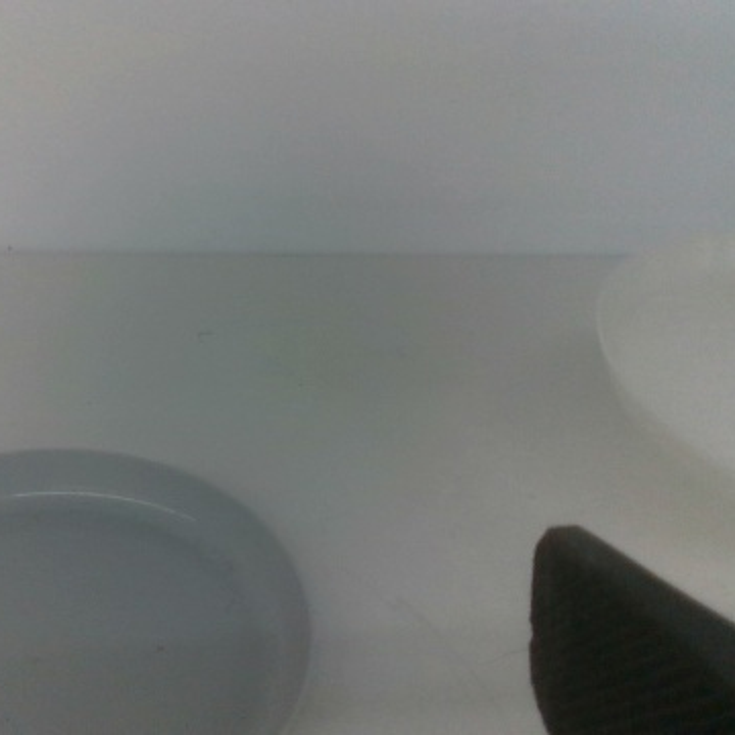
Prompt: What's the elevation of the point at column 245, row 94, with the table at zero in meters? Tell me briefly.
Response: Relative to the table, the height of the point at column 245, row 94 is 0.115m.

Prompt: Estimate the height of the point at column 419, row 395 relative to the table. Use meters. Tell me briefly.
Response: Measured up from the table, the point at column 419, row 395 is at 0.000m.

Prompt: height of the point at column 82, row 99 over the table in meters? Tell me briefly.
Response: The point at column 82, row 99 is 0.108m above the table.

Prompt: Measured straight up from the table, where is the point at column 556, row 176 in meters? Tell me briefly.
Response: Measured up from the table, the point at column 556, row 176 is at 0.067m.

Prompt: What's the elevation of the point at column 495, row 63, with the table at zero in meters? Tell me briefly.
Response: Measured up from the table, the point at column 495, row 63 is at 0.139m.

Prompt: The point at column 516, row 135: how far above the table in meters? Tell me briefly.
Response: The point at column 516, row 135 is 0.094m above the table.

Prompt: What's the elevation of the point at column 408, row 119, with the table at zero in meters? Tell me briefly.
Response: The point at column 408, row 119 is 0.102m above the table.

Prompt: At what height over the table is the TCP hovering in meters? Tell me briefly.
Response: The tool tip's height over the table is 0.154m.

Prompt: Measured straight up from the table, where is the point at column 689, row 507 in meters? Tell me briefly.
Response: The point at column 689, row 507 is 0.000m above the table.

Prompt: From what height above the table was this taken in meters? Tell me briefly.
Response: The lens's height over the table is 0.235m.

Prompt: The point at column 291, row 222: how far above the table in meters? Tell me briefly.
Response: Relative to the table, the height of the point at column 291, row 222 is 0.030m.

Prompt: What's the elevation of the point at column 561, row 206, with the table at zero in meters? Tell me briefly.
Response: The point at column 561, row 206 is 0.046m above the table.

